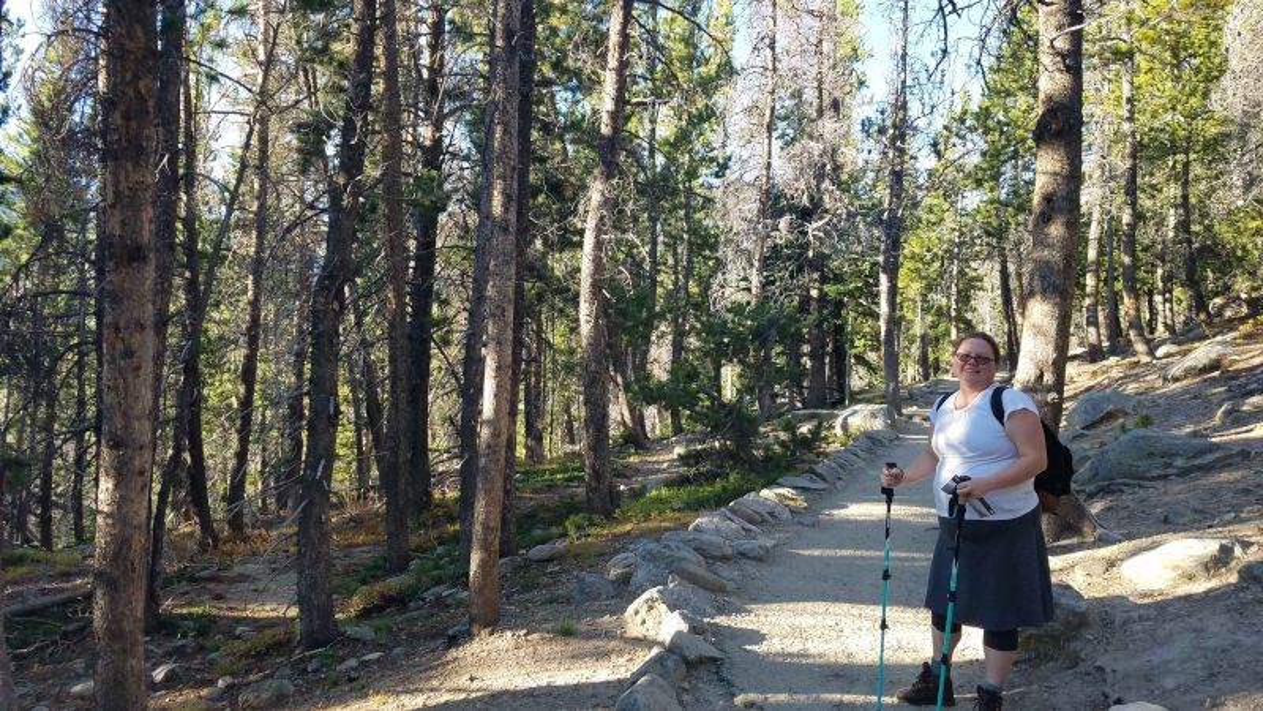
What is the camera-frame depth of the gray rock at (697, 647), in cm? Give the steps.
Edge pixels: (675, 632), (718, 661)
Actual span parallel to the image plane: about 35.1 cm
Span in the image = sqrt((718 - 675)^2 + (661 - 632)^2) = 52 px
Focal length: about 830 px
Depth = focal length * actual span / span in the image = 830 * 35.1 / 52 = 560.2 cm
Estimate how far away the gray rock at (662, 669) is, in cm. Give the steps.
Edge pixels: (630, 673), (687, 673)
Actual span parallel to the image plane: about 36.6 cm
Span in the image = 687 - 630 = 57 px
Depth = focal length * actual span / span in the image = 830 * 36.6 / 57 = 532.9 cm
